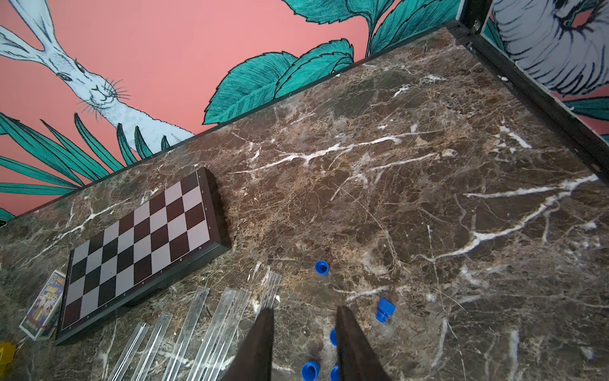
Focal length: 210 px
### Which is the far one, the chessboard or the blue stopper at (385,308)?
The chessboard.

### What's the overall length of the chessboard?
28.3cm.

